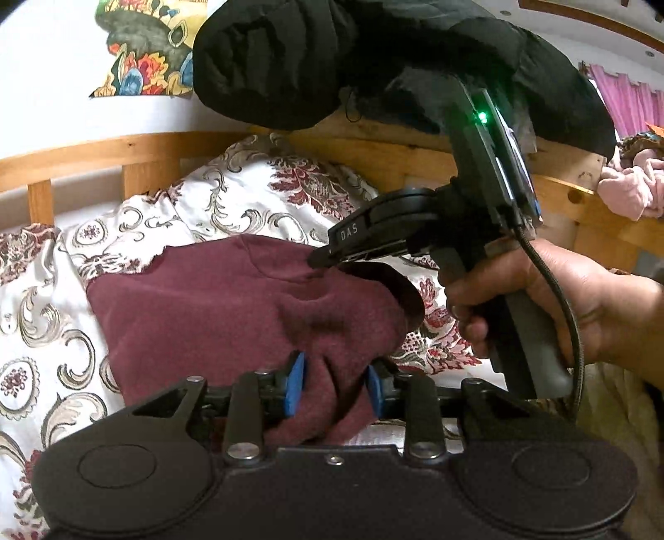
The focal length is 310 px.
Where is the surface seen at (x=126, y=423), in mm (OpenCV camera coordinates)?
(-54, 35, 61)

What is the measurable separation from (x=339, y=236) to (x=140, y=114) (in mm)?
555

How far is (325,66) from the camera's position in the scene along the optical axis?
357 mm

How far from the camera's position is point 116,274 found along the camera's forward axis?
246 millimetres

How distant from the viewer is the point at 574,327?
11.0 centimetres

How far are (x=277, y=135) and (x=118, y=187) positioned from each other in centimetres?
31.7

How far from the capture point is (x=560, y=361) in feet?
0.448

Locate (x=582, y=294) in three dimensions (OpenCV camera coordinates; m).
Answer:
(0.128, 0.004, 0.125)

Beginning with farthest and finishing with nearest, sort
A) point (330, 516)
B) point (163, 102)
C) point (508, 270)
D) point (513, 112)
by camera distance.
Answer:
1. point (163, 102)
2. point (513, 112)
3. point (508, 270)
4. point (330, 516)

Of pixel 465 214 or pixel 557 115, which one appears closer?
pixel 465 214

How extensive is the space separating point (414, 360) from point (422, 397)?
20.6 centimetres

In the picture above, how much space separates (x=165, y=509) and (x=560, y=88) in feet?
1.632

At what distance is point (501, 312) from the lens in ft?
0.537

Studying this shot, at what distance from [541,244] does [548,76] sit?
0.328 metres

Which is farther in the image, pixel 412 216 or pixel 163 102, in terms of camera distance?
pixel 163 102

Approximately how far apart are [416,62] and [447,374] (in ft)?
1.399

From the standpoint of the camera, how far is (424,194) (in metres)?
0.159

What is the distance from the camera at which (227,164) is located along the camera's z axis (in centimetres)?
48.3

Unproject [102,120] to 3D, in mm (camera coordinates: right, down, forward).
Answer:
(-436, -310, 391)

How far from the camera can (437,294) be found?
327mm

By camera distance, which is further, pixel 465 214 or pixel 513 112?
pixel 513 112

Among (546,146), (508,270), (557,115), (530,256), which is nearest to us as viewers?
(530,256)

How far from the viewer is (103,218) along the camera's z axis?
388 millimetres
